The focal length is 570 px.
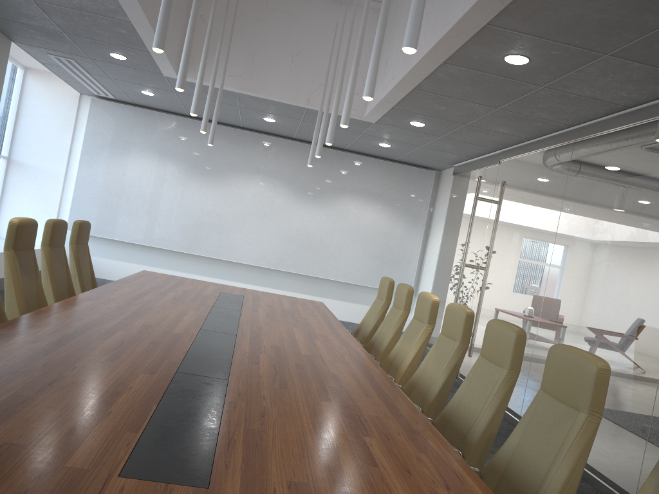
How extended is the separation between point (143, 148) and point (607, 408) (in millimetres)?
8675

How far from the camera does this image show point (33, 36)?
7.12 metres

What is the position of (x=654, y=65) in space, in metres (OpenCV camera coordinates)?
(2.52, -1.41, 4.41)

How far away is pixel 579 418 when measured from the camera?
8.36 ft

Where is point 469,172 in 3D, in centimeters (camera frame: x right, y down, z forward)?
(237, -126, 968)

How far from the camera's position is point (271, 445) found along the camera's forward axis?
213 cm

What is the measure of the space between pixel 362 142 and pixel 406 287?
4.77 metres

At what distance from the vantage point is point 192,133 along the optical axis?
1063 centimetres

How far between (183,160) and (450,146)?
4.92m

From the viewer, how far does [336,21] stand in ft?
26.0

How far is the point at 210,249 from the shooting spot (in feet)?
35.2

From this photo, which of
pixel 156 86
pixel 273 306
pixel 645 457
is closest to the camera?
pixel 645 457

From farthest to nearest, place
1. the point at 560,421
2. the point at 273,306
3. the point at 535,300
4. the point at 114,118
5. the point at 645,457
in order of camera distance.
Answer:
the point at 114,118 → the point at 535,300 → the point at 273,306 → the point at 645,457 → the point at 560,421

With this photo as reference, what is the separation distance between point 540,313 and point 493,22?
3.55m

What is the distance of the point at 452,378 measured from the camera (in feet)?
13.3

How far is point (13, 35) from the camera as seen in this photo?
7.28 m

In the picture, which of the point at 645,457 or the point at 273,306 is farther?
the point at 273,306

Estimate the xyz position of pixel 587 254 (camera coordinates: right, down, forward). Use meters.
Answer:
(2.63, 0.08, 5.83)

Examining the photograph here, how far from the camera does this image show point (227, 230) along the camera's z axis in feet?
35.3

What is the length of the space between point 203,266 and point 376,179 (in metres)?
3.74

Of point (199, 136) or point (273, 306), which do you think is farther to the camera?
point (199, 136)

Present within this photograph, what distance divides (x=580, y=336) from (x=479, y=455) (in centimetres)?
298

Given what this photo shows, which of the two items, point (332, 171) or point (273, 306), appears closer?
point (273, 306)
